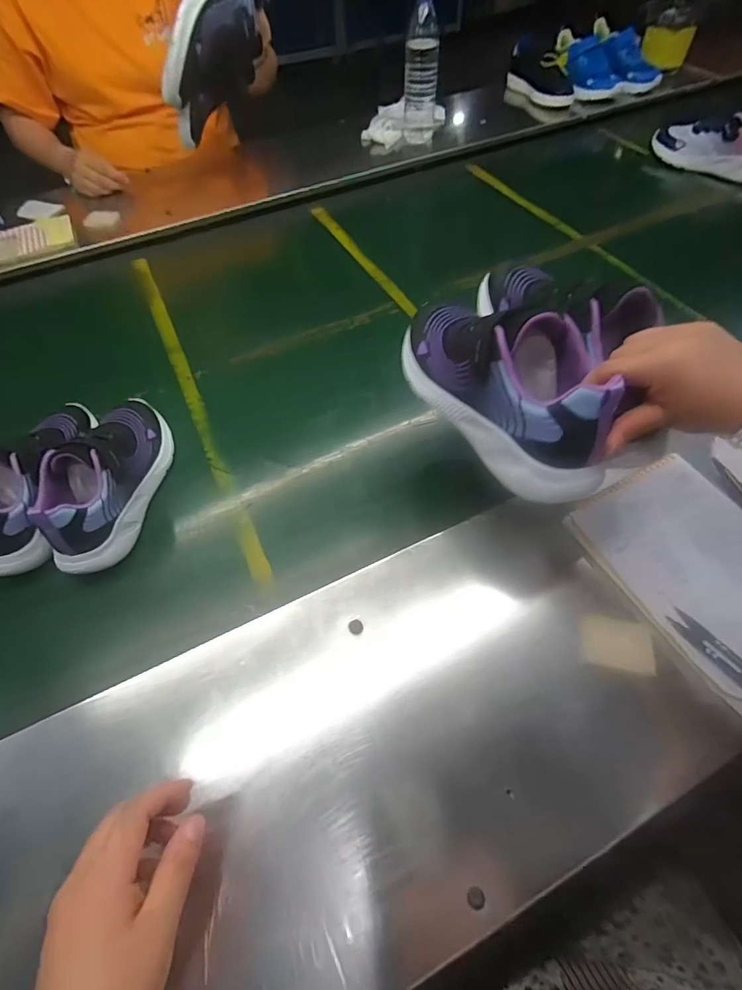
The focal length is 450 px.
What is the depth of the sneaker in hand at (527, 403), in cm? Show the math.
Opposite edges: (423, 308), (596, 490)
True size across the view ≈ 20.9 cm
Apparent size = √((596 − 423)² + (490 − 308)²) = 251 px
Depth = focal length × true size ÷ apparent size = 450 × 20.9 ÷ 251 = 37.5 cm
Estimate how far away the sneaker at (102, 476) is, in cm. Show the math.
Opposite edges: (37, 528), (174, 440)
True size across the view ≈ 17.4 cm
Apparent size = √((174 − 37)² + (528 − 440)²) = 163 px
Depth = focal length × true size ÷ apparent size = 450 × 17.4 ÷ 163 = 48.0 cm
